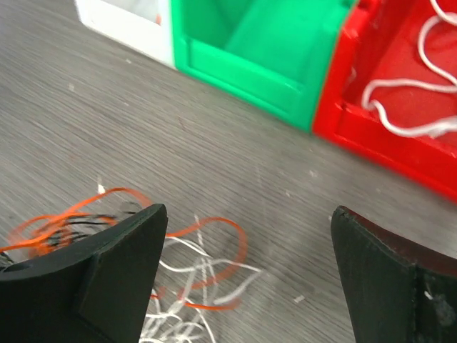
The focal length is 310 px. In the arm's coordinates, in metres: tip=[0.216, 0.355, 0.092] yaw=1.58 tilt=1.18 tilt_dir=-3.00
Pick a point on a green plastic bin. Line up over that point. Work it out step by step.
Green plastic bin: pixel (255, 44)
Spot straight below the gripper: (280, 230)
Error right in the image ≈ -0.015 m
Error up in the image ≈ 0.151 m
Image right, in the arm's axes = (cos(yaw), sin(yaw)) = (cos(1.58), sin(1.58)) = (-0.009, 1.000)
Image up, in the arm's axes = (-sin(yaw), cos(yaw)) = (-1.000, -0.009)
Move = error right × image right + error up × image up = -0.015 × (-0.009, 1.000) + 0.151 × (-1.000, -0.009) = (-0.151, -0.016) m
Target = tip + move = (0.216, 0.355) + (-0.151, -0.016) = (0.065, 0.339) m
Length of the move = √((-0.151)² + (-0.016)²) = 0.152 m
Lined up before moving (within 0.02 m)? 0.152 ≥ 0.02, so no
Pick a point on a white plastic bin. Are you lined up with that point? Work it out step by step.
White plastic bin: pixel (133, 21)
Spot straight below the gripper: (280, 230)
Error right in the image ≈ -0.105 m
Error up in the image ≈ 0.162 m
Image right, in the arm's axes = (cos(yaw), sin(yaw)) = (cos(1.58), sin(1.58)) = (-0.009, 1.000)
Image up, in the arm's axes = (-sin(yaw), cos(yaw)) = (-1.000, -0.009)
Move = error right × image right + error up × image up = -0.105 × (-0.009, 1.000) + 0.162 × (-1.000, -0.009) = (-0.161, -0.106) m
Target = tip + move = (0.216, 0.355) + (-0.161, -0.106) = (0.055, 0.249) m
Length of the move = √((-0.161)² + (-0.106)²) = 0.193 m
Lined up (within 0.02 m)? 0.193 ≥ 0.02, so no
